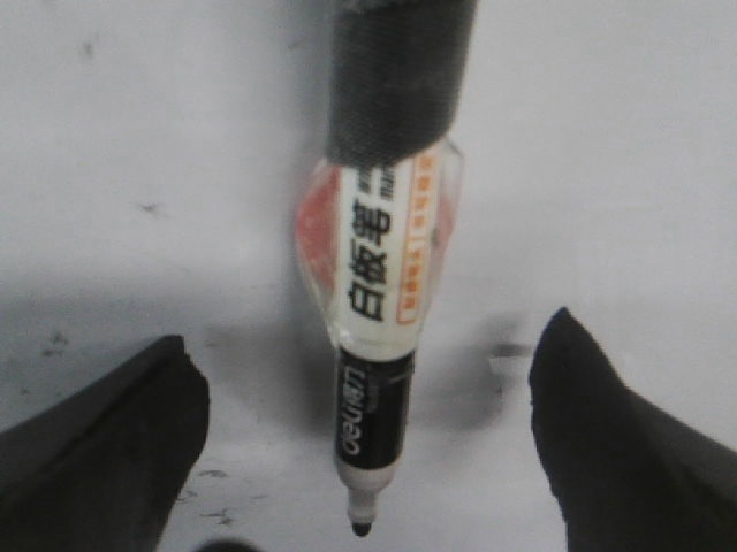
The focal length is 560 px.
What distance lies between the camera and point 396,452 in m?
0.125

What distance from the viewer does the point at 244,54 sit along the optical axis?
10.8 centimetres

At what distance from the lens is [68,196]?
4.68 inches

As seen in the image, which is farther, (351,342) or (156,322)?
(156,322)

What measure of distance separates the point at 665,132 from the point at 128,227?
11.6cm

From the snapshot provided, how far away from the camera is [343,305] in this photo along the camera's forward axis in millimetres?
108

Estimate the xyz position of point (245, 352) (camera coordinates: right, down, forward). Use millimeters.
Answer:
(-30, 25, 139)

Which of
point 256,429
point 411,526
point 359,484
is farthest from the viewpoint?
point 411,526

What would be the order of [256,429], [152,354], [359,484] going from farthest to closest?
[256,429]
[359,484]
[152,354]

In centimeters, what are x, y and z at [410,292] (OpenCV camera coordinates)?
(0.8, 0.8, 10.5)

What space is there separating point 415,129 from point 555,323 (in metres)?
0.050

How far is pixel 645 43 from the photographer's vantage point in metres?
0.110

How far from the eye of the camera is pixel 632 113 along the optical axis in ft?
0.382

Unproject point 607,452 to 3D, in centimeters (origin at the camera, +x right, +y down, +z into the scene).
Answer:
(3.7, 3.1, 8.8)

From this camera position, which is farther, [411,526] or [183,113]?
[411,526]

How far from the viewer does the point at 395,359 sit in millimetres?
112

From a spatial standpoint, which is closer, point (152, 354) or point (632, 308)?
point (152, 354)

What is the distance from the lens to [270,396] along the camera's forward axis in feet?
0.479

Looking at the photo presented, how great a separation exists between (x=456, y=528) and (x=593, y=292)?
0.287 feet

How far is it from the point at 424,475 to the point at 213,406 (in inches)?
2.47

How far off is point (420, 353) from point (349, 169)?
0.063 m

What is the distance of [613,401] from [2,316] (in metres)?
0.130

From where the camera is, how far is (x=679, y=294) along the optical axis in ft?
0.451
